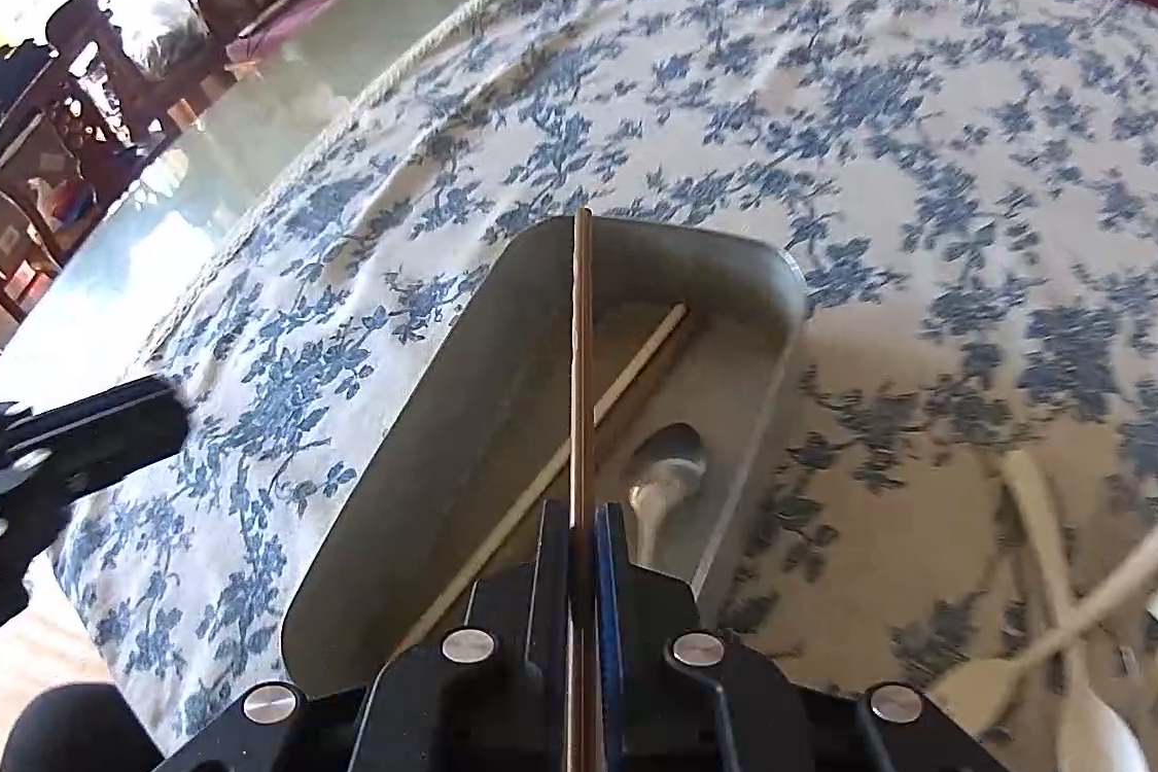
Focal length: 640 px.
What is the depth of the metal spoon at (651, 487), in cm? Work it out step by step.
True span ≈ 2.5 cm
Opposite edges: (625, 472), (680, 505)
Apparent span = √((680 - 625)² + (505 - 472)²) = 64 px
Depth = focal length · true span / apparent span = 640 · 2.5 / 64 = 25.0 cm
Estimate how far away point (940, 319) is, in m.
0.24
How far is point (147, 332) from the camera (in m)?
0.42
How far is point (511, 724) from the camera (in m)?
0.07
